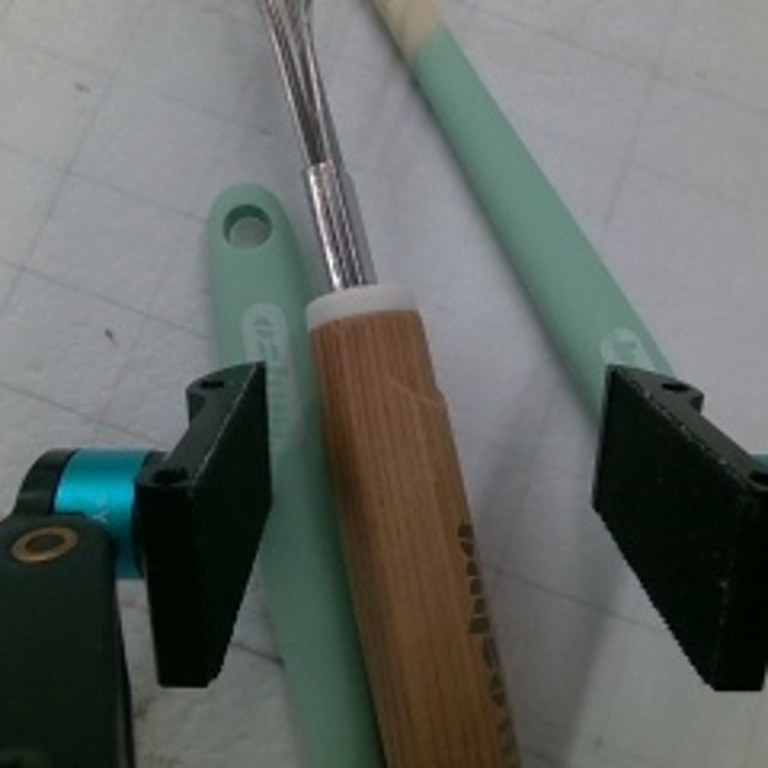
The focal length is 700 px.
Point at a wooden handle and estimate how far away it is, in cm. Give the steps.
Pixel: (436, 680)
Opposite edges: (347, 557), (472, 531)
Apparent size = sqrt((472 - 347)^2 + (557 - 531)^2) = 128 px
True size ≈ 1.8 cm
Depth = focal length * true size / apparent size = 700 * 1.8 / 128 = 9.8 cm
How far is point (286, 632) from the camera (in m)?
0.109
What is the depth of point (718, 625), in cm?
6.9
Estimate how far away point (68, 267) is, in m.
0.121
